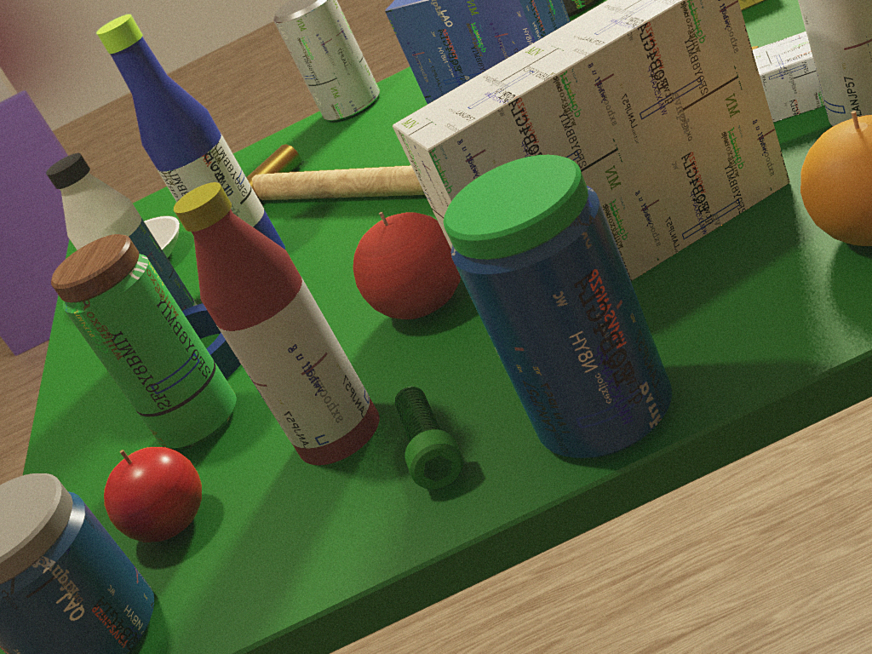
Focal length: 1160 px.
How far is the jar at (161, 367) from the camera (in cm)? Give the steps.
Real size ≈ 15.4 cm
Edge pixels: (81, 248), (208, 438)
Size in pixels = √((208 − 81)² + (438 − 248)²) = 229 px
Depth = focal length × real size ÷ size in pixels = 1160 × 15.4 ÷ 229 = 78.0 cm
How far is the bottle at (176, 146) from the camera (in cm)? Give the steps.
Real size ≈ 5.9 cm
Edge pixels: (152, 161), (216, 124)
Size in pixels = √((216 − 152)² + (161 − 124)²) = 74 px
Depth = focal length × real size ÷ size in pixels = 1160 × 5.9 ÷ 74 = 92.5 cm
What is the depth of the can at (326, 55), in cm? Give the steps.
Real size ≈ 6.4 cm
Edge pixels: (299, 70), (355, 41)
Size in pixels = √((355 − 299)² + (70 − 41)²) = 63 px
Depth = focal length × real size ÷ size in pixels = 1160 × 6.4 ÷ 63 = 117.8 cm
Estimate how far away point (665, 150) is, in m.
0.722
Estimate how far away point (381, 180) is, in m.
0.991
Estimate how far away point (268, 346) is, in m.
0.677
